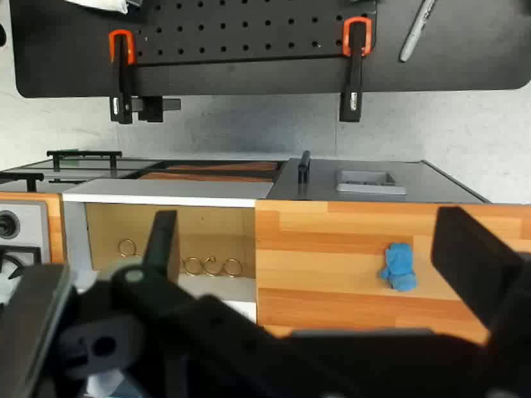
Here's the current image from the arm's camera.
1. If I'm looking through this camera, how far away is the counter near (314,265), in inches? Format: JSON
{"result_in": 27.9}
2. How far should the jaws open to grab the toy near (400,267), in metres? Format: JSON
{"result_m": 0.042}
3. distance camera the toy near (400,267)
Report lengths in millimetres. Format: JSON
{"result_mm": 647}
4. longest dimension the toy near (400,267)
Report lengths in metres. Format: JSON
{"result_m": 0.066}
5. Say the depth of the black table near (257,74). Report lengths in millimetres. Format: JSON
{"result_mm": 707}
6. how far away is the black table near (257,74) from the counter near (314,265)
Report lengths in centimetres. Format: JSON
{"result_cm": 30.0}
